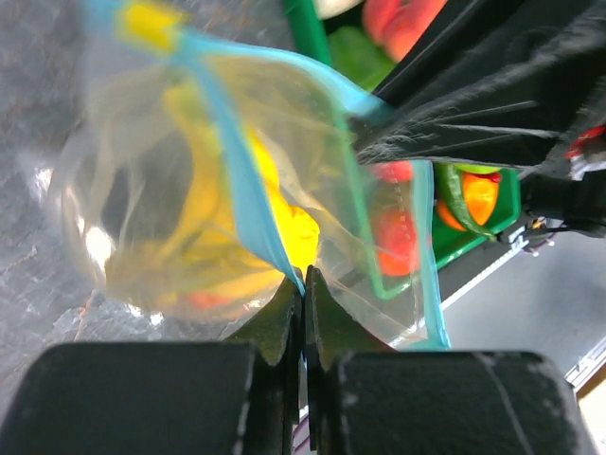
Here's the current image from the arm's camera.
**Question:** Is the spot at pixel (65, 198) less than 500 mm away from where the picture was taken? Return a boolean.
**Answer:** True

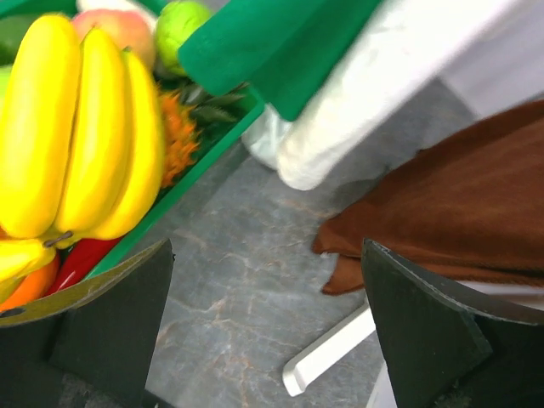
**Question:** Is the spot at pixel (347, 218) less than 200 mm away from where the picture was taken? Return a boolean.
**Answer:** False

